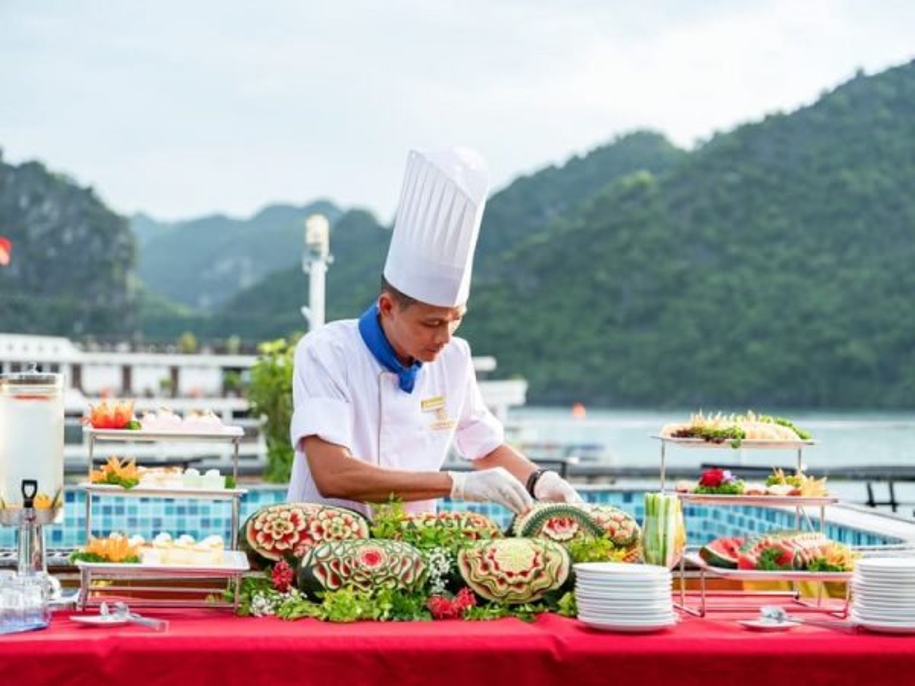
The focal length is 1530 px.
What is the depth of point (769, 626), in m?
2.78
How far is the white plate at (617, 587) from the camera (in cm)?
267.2
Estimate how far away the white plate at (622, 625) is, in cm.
267.2
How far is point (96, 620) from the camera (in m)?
2.68
